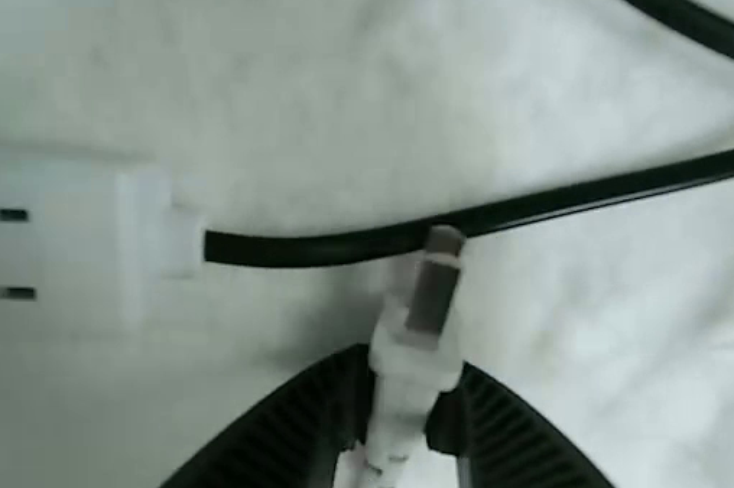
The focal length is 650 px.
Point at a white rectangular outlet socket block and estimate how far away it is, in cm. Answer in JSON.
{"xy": [54, 243], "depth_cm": 11.7}
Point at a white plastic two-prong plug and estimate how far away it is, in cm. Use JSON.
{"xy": [415, 328], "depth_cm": 11.2}
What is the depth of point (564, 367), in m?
0.12
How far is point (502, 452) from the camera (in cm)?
10.1
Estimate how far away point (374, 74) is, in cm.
11.2
